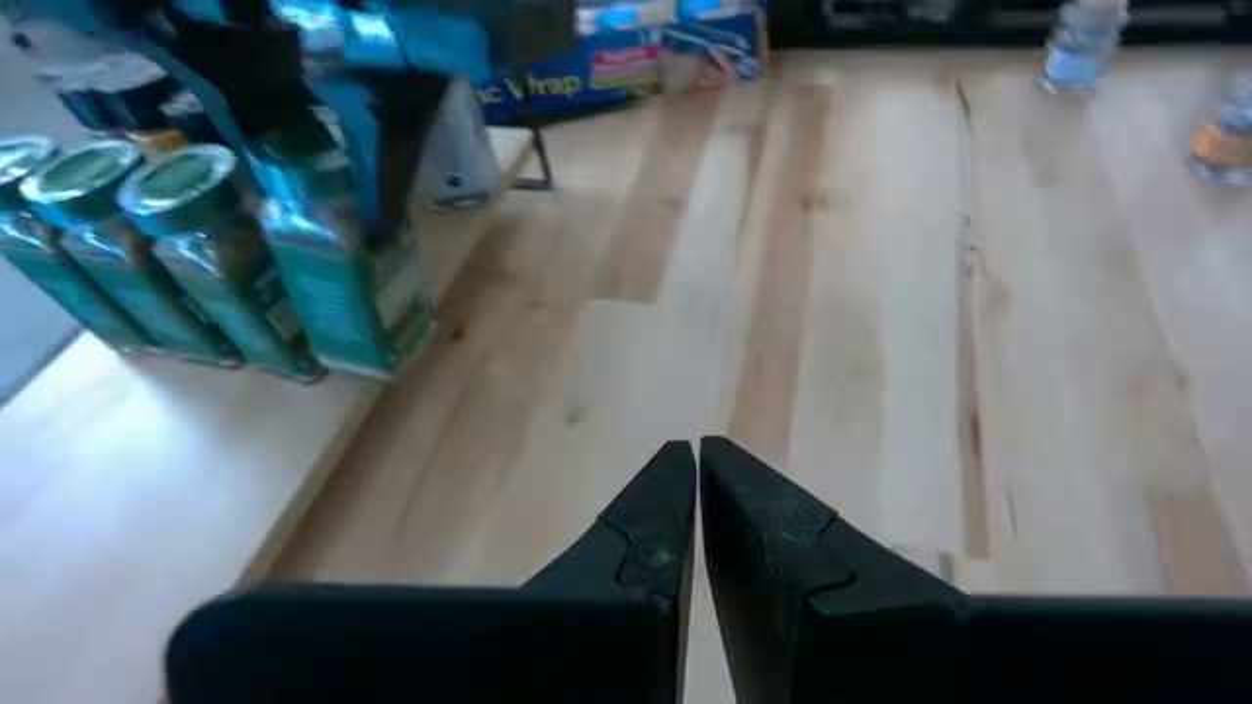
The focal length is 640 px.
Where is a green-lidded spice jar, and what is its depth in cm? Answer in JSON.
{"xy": [180, 198], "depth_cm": 23.8}
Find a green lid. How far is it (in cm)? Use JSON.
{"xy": [71, 186], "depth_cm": 25.3}
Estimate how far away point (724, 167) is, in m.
0.462
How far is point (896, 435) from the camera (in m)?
0.303
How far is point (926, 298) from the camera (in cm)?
35.7
